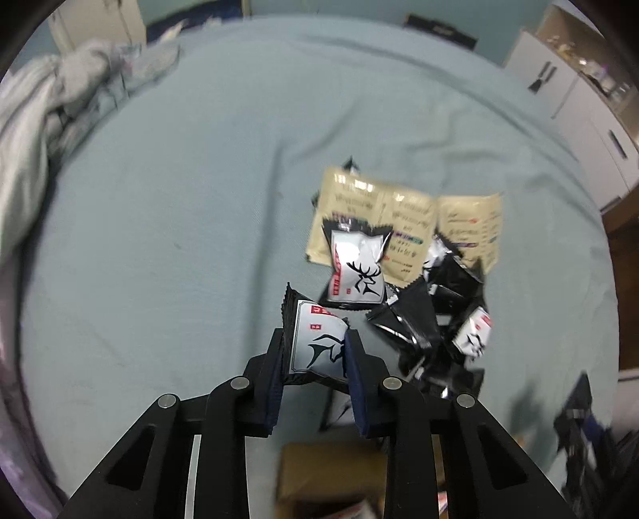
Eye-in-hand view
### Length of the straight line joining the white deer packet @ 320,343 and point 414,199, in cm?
around 12.9cm

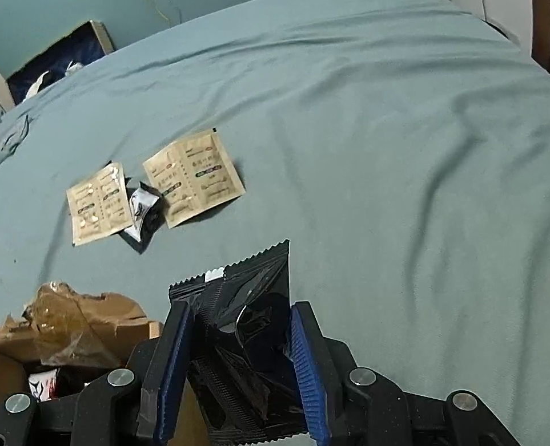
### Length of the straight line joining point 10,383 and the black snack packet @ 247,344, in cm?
around 25.8cm

